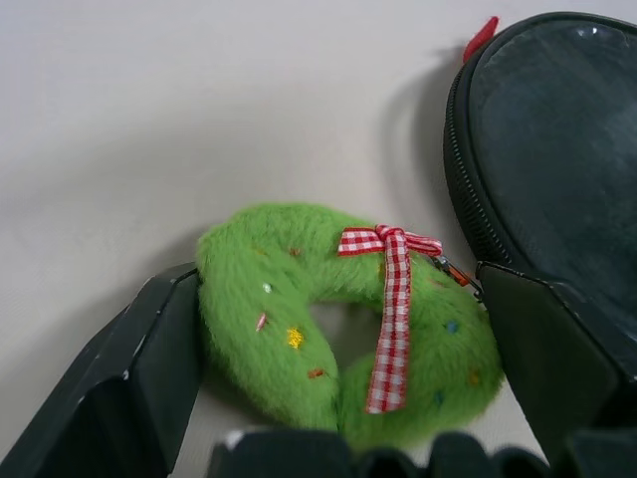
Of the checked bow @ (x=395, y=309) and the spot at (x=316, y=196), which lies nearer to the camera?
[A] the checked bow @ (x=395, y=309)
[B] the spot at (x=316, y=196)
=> [A] the checked bow @ (x=395, y=309)
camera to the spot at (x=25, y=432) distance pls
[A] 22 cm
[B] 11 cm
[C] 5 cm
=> [C] 5 cm
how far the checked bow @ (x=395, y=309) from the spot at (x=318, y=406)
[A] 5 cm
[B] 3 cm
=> [B] 3 cm
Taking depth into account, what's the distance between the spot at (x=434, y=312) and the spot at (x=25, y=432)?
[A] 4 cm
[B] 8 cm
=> [B] 8 cm
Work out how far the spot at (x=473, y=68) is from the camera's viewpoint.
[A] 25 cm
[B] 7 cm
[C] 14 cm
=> [C] 14 cm
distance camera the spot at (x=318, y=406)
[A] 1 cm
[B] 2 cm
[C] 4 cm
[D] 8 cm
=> [D] 8 cm
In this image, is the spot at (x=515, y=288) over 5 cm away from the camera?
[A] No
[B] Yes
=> [B] Yes
